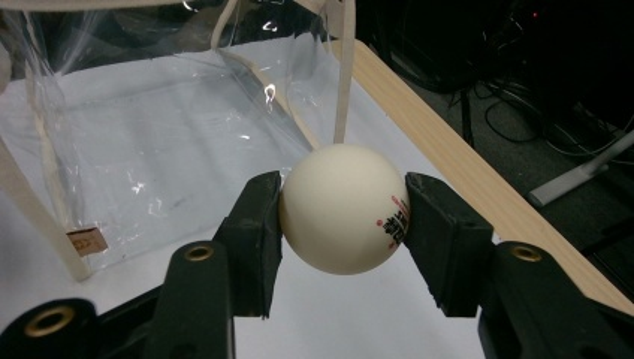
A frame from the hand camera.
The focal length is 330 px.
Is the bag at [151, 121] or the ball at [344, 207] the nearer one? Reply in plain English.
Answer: Depth-wise, of the bag at [151, 121] and the ball at [344, 207], the nearer is the ball.
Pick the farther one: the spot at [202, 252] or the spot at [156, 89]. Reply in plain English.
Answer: Of the spot at [202, 252] and the spot at [156, 89], the more distant from the viewpoint is the spot at [156, 89].
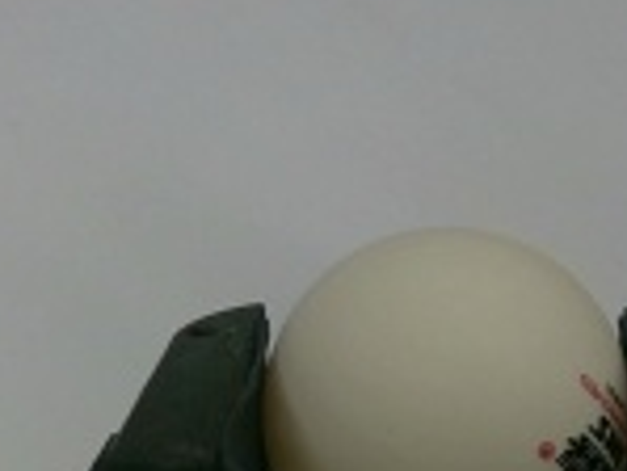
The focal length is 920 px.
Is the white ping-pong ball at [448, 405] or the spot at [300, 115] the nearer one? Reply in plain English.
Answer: Depth-wise, of the white ping-pong ball at [448, 405] and the spot at [300, 115], the nearer is the white ping-pong ball at [448, 405].
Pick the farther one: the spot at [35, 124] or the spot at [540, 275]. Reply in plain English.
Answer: Of the spot at [35, 124] and the spot at [540, 275], the more distant from the viewpoint is the spot at [35, 124].
